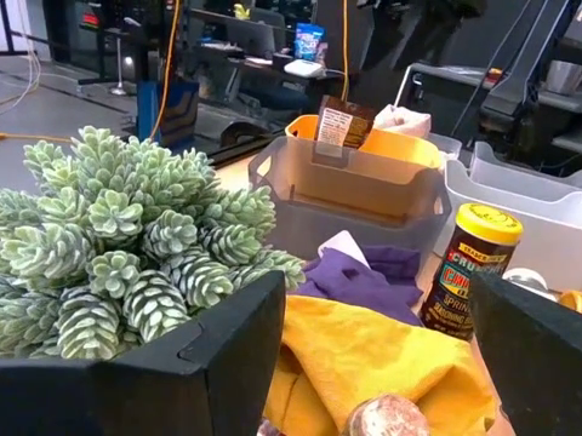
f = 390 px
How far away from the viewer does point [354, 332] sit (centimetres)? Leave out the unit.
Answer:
25.1
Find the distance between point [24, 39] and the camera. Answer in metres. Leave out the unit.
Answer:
3.867
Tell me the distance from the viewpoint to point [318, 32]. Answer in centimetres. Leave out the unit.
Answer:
238.8
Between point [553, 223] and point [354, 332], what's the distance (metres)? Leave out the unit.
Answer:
0.264
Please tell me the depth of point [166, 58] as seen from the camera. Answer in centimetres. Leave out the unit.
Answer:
245.7
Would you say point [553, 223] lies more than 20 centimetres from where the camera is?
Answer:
yes
